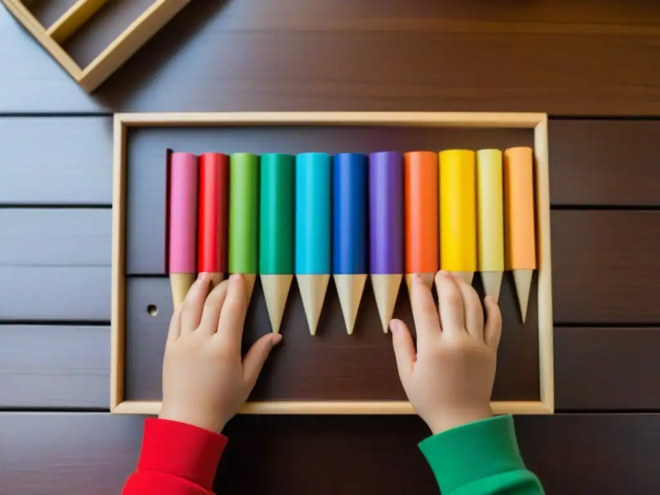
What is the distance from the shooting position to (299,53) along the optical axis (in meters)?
0.51

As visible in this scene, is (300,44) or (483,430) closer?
(483,430)

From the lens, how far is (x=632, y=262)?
51 centimetres

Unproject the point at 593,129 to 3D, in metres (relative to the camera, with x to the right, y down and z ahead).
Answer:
(0.25, -0.11, 0.51)

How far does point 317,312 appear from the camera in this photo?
0.49m

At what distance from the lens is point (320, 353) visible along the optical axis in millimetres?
490

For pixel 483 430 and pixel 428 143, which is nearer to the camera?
pixel 483 430

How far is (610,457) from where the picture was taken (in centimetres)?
50

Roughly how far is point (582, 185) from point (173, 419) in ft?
1.38

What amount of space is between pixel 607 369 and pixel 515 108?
257 millimetres

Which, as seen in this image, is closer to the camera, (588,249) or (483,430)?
(483,430)

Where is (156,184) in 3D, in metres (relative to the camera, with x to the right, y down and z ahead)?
(-0.16, -0.06, 0.50)

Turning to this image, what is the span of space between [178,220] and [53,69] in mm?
197

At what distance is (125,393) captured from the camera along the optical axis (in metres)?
0.49

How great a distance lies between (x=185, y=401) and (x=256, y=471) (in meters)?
0.11

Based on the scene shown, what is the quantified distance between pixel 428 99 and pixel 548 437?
0.33 m

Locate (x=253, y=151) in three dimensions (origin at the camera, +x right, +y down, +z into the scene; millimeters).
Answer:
(-71, -89, 503)

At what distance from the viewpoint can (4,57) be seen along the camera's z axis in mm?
515

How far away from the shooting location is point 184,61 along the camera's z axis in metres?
0.51

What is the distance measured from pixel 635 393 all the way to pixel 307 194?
0.36 metres

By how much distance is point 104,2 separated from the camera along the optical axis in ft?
1.65
